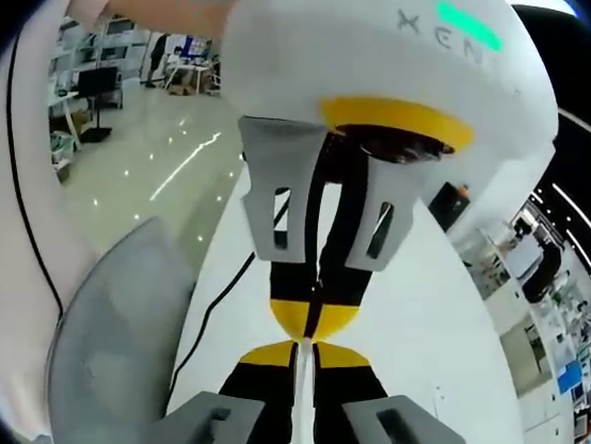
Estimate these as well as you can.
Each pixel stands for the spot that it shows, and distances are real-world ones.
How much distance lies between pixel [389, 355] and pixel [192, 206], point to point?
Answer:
223.9 cm
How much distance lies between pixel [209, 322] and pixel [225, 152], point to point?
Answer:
335.5 cm
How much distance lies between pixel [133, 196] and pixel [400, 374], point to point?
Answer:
256.6 cm
